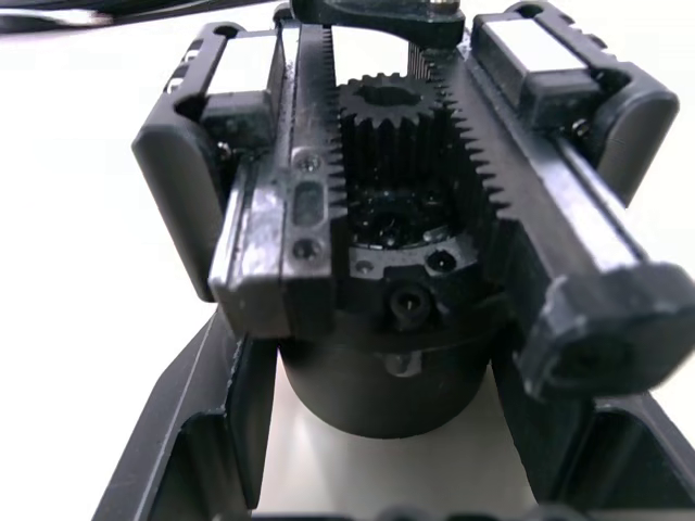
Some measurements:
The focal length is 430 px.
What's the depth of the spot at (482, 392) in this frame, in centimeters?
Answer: Its depth is about 8.9 cm.
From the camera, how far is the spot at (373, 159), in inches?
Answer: About 2.6 in from the camera.
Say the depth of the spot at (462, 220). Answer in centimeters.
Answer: I'd say 6.1 cm.
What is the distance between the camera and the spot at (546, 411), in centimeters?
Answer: It's roughly 6.5 cm from the lens.
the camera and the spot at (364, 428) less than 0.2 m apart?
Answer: Yep.
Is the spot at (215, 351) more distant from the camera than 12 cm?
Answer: Nope.
